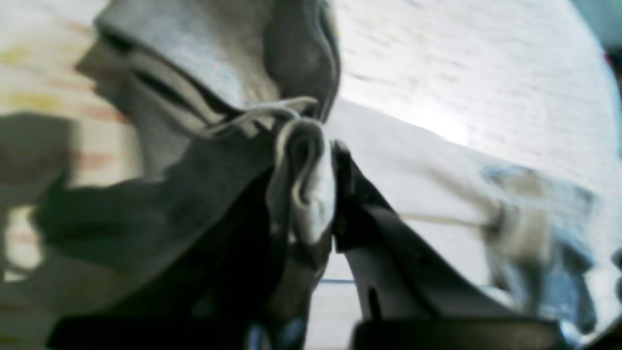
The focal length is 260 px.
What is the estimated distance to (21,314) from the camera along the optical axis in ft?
0.334

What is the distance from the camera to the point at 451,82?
0.287m

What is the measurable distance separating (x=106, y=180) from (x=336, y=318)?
0.486ft

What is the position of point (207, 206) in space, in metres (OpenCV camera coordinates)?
(-0.057, 0.015, 0.137)

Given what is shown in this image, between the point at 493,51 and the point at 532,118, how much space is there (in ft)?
0.359

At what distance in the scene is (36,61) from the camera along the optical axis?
12.3 cm

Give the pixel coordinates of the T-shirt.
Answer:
[301,185]

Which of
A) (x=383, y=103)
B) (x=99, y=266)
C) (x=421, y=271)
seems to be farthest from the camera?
(x=383, y=103)

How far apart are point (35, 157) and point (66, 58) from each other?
0.170ft

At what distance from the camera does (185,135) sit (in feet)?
0.455

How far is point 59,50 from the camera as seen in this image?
0.128 metres

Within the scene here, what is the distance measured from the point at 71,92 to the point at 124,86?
0.023 m

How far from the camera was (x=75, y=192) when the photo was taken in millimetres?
116

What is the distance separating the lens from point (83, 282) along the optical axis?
111 millimetres

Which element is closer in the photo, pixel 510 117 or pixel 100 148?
pixel 100 148

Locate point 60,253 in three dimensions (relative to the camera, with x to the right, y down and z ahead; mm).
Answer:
(-108, 32, 109)

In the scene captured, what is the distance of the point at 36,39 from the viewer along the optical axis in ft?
0.408

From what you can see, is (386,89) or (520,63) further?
(520,63)
